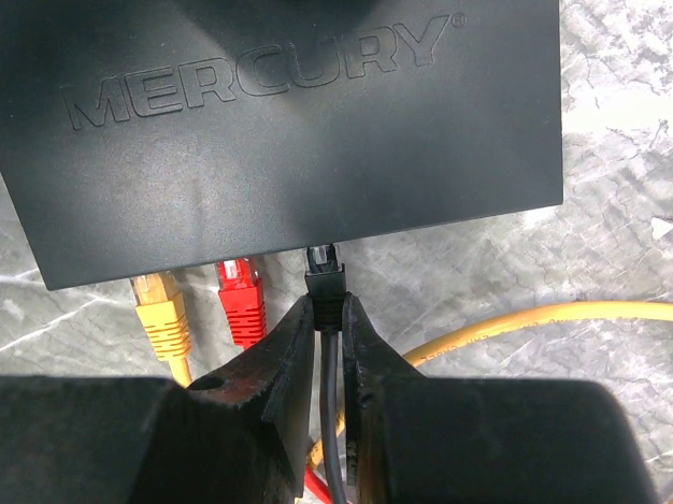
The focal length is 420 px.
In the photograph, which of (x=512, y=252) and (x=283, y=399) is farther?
(x=512, y=252)

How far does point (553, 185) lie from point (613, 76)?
0.046 meters

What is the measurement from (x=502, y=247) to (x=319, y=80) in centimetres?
8.8

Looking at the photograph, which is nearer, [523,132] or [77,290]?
[523,132]

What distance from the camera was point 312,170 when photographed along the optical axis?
0.121 meters

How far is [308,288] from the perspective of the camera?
0.143 metres

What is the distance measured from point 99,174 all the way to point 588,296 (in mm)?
172

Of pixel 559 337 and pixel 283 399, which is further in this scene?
pixel 559 337

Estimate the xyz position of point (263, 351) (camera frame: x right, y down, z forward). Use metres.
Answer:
(-0.016, 0.022, 0.092)

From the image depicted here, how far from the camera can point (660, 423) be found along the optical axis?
176 mm

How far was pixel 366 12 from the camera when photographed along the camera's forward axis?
111 mm

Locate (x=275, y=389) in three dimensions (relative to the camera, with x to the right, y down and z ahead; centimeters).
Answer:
(-1.0, 2.3, 7.2)

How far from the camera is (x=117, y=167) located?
12.0 centimetres

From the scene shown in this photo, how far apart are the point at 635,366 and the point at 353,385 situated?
0.496 ft

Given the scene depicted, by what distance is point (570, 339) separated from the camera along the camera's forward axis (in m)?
0.164

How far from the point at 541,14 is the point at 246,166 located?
91mm

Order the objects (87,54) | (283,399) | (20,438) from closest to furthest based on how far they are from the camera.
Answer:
(20,438) < (283,399) < (87,54)

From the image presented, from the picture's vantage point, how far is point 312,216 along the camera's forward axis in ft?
0.411

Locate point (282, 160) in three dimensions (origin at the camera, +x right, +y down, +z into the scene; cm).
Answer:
(-1.5, -2.6, 12.1)

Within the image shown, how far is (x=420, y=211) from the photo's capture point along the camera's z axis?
0.126m

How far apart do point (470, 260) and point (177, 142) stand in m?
0.106

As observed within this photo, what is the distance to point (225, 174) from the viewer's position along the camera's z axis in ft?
0.398

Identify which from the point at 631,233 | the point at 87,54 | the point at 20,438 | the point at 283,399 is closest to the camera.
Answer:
the point at 20,438
